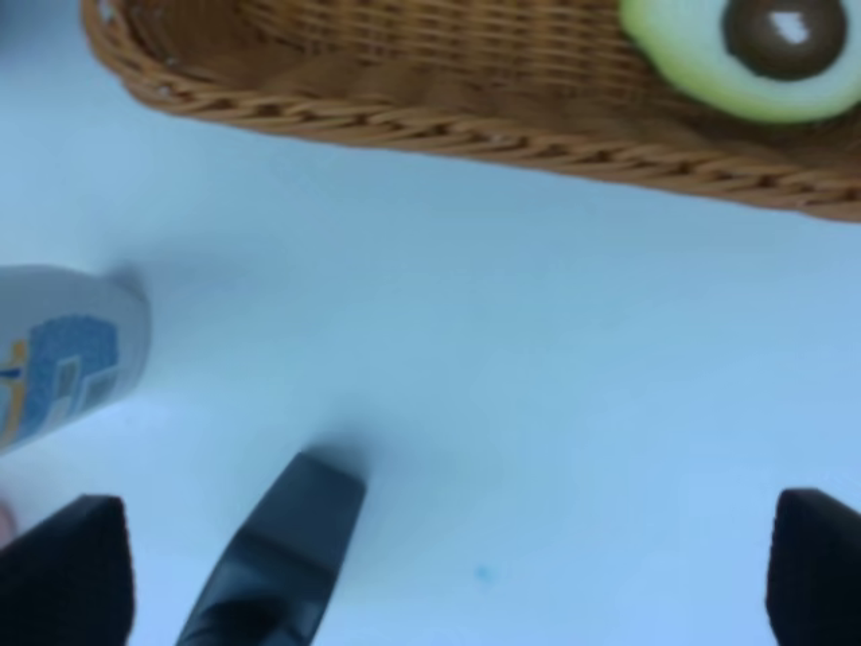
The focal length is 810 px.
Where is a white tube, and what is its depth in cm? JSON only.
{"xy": [61, 357], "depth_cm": 25.8}
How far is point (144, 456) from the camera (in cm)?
33.7
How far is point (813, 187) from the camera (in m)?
0.249
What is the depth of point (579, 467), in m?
0.331
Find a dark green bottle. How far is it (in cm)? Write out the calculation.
Position in the image: (275, 565)
Edges: (231, 540), (332, 590)
Size in the image = sqrt((332 - 231)^2 + (590 - 540)^2) = 113 px
True size ≈ 3.4 cm
Distance from the camera = focal length * true size / size in the image = 810 * 3.4 / 113 = 24.4 cm
